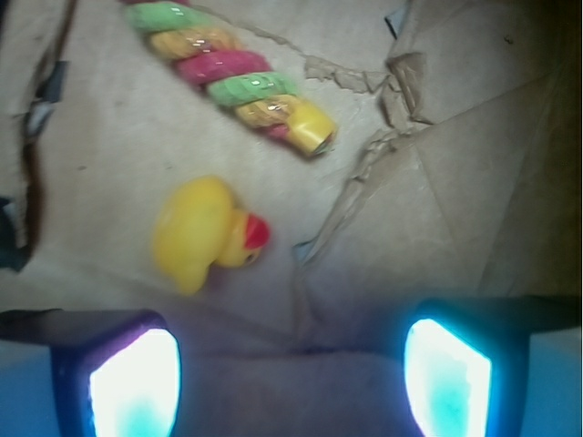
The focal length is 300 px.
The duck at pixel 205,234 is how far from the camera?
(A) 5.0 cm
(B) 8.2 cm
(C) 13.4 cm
B
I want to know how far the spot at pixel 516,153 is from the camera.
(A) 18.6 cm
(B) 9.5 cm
B
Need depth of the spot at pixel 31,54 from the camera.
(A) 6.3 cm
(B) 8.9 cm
B
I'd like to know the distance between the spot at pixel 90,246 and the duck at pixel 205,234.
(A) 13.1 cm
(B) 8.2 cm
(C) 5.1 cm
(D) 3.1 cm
C
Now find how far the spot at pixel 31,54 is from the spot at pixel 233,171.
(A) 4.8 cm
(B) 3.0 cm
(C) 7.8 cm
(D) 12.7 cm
C
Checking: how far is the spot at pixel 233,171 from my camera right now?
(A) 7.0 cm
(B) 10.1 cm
B
